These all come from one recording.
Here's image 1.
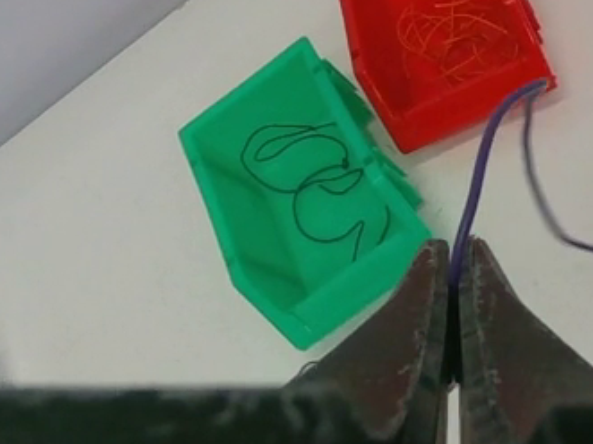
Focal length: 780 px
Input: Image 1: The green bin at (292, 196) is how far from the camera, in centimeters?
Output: 61.2
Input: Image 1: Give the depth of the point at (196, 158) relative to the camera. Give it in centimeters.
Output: 57.3
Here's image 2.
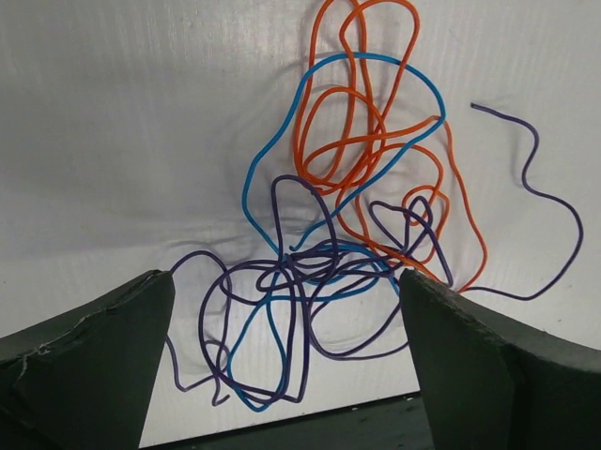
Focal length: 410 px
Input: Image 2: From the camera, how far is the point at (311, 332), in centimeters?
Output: 20.8
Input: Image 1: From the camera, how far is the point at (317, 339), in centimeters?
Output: 53.0
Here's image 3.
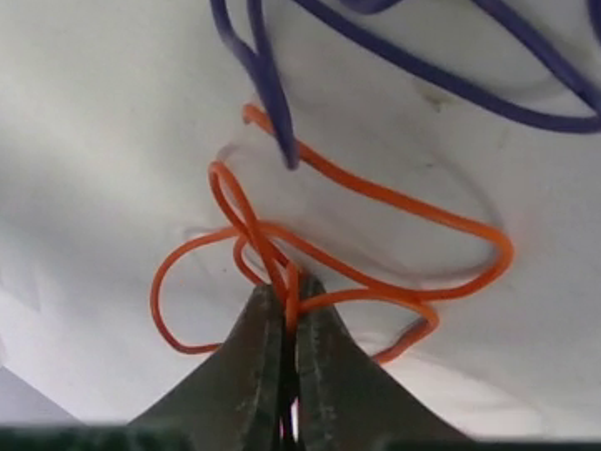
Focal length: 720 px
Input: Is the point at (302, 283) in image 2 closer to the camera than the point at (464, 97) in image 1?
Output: yes
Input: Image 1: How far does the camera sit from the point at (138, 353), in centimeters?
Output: 64.8
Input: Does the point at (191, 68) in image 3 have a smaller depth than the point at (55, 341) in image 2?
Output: no
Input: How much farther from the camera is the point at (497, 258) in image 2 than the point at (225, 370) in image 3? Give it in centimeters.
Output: 13.0
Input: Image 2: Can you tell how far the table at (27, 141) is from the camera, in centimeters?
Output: 13.2
